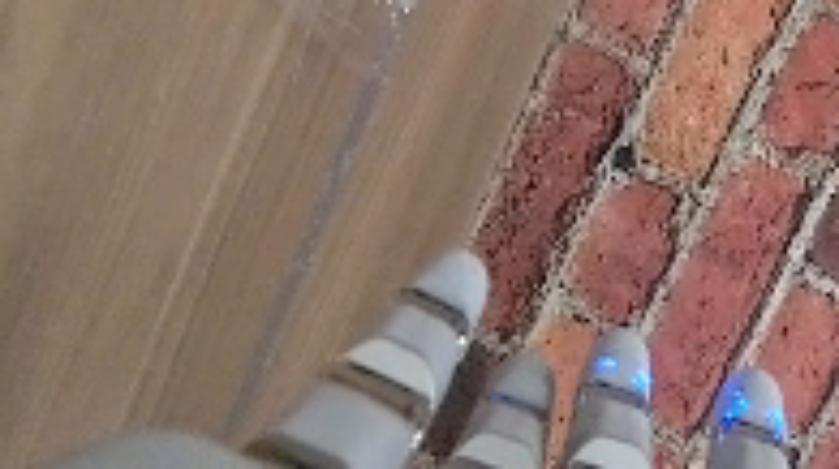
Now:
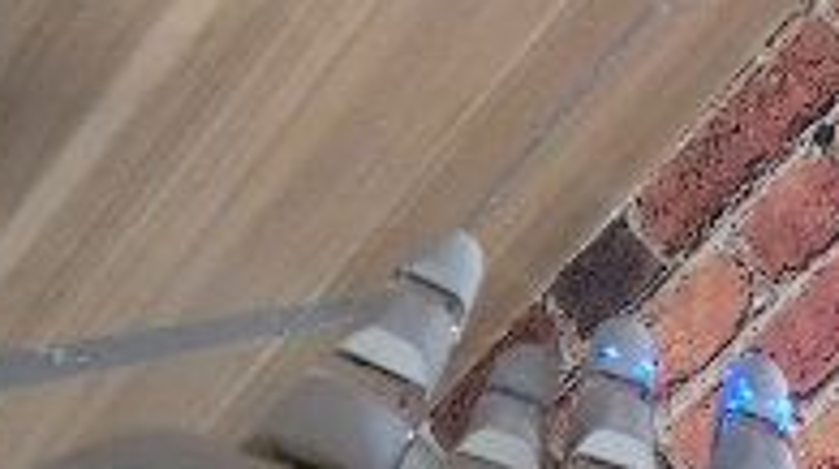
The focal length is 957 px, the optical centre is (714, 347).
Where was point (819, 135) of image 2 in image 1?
[619, 160]
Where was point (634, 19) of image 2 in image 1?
[356, 100]
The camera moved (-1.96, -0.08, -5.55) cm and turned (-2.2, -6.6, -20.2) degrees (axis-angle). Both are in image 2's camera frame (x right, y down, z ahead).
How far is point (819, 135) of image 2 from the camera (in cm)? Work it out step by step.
Same point in image 1: (619, 160)
Lens distortion: small, but non-square pixels can throw off triangulation
Estimated depth ≈ 69.9 cm
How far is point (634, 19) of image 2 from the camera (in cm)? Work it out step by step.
Same point in image 1: (356, 100)
Lens distortion: small, but non-square pixels can throw off triangulation
Estimated depth ≈ 45.2 cm
